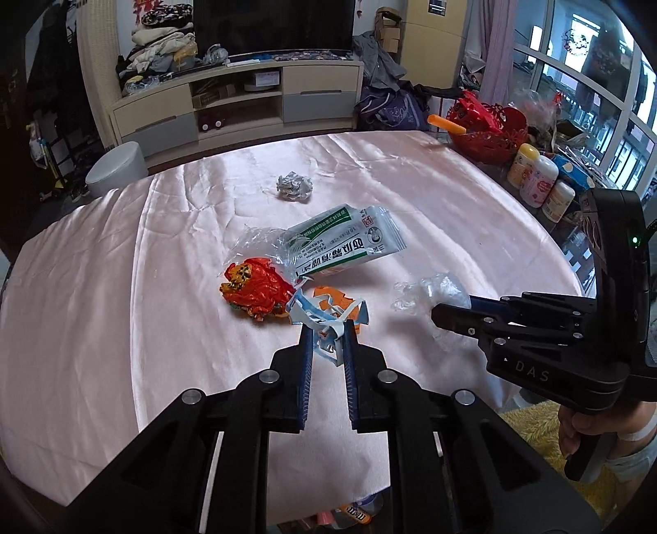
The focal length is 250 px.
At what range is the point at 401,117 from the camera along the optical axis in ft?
4.29

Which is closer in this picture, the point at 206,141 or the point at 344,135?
the point at 344,135

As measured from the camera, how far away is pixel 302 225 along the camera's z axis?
0.768ft

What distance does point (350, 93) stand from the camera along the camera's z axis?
1.27 meters

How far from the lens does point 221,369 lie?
185mm

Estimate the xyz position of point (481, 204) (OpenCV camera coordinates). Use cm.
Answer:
(25.1, -10.0, 35.6)

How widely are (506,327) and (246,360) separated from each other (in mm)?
192

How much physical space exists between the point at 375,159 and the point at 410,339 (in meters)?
0.32

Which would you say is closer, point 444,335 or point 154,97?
point 444,335

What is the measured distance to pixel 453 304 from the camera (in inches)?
6.54

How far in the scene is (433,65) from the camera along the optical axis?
4.131 feet

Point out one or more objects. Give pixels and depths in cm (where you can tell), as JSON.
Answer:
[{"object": "red basket", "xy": [487, 136], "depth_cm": 39.3}, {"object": "green-and-white packet", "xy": [345, 242], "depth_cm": 22.3}, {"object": "crumpled silver ball", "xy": [294, 187], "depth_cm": 31.9}, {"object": "TV cabinet", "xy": [238, 103], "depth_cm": 124.4}, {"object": "grey stool", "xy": [117, 169]}, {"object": "pink tablecloth", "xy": [164, 267], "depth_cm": 24.4}]

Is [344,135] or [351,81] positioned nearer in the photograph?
[344,135]

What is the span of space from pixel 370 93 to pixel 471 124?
1.15 m

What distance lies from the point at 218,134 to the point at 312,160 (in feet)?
3.82

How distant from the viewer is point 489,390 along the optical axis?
178 millimetres

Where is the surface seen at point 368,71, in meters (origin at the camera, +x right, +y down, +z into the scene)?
(0.246, -1.224, 1.249)

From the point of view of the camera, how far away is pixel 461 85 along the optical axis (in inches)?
52.04
